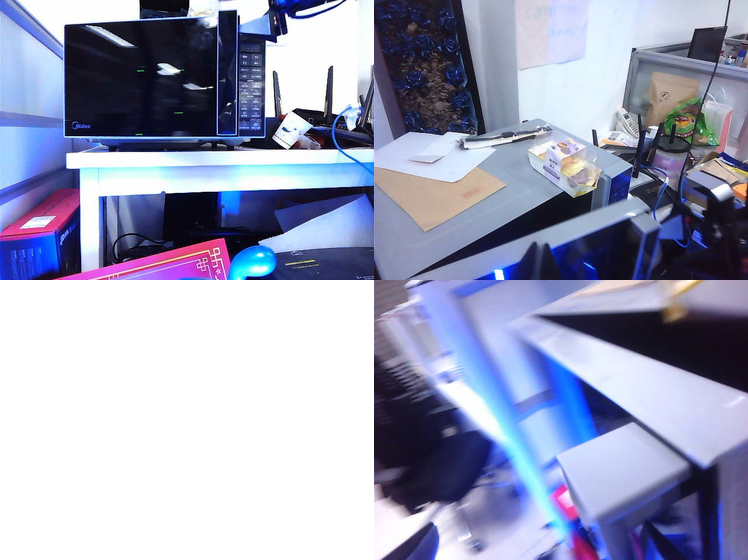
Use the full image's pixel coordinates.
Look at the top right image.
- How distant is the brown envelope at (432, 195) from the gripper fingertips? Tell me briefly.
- About 39.8 centimeters.
